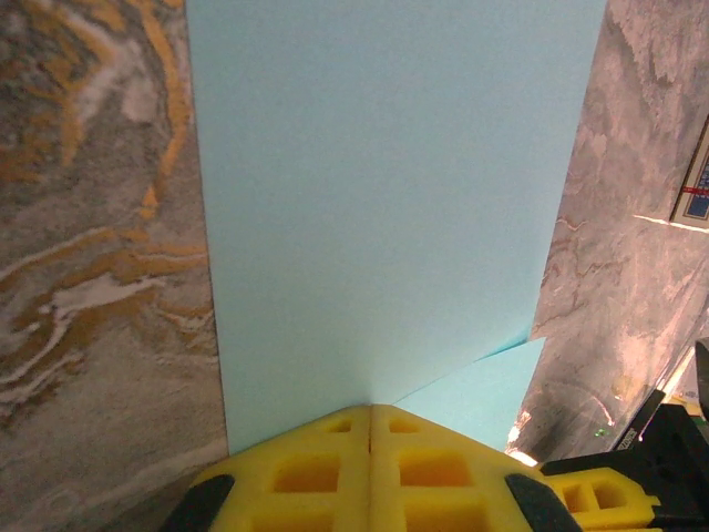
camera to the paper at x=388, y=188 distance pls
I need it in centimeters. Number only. 7.6
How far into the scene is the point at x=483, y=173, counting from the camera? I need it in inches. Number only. 3.8
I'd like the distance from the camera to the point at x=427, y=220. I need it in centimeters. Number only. 8.7
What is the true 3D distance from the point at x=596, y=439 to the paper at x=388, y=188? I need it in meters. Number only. 0.293
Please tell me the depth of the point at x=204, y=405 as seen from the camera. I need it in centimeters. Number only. 6.4
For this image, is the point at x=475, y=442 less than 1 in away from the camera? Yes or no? No.
